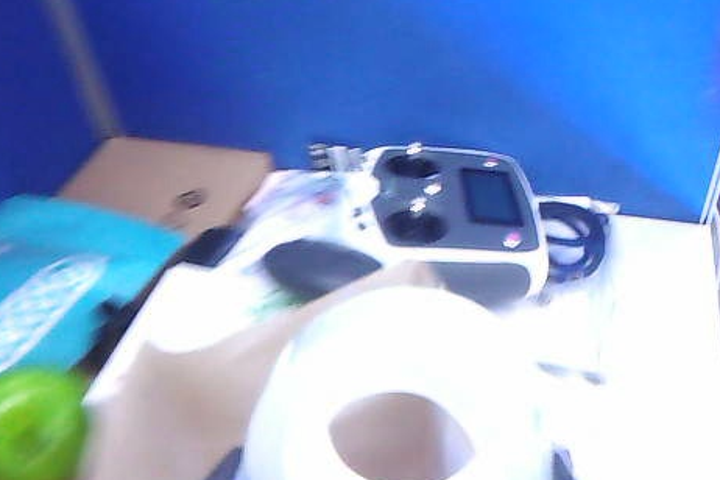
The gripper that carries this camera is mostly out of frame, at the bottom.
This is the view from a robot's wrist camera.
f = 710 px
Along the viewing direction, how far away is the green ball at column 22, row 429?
39.4 cm
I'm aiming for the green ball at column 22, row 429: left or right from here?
Left
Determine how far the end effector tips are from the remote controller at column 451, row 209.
44.9 cm
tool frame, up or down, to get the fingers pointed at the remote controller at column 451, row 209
Down
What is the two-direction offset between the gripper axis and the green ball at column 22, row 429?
Left: 23.8 cm / down: 23.3 cm
